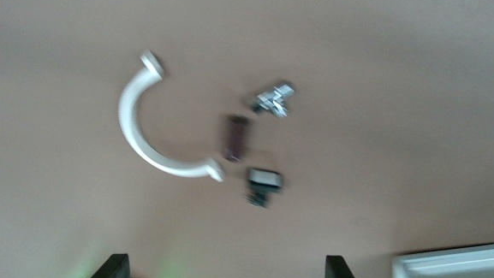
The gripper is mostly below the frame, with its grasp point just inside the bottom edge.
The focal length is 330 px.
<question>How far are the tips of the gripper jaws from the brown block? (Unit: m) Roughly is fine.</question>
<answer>approx. 0.31m</answer>
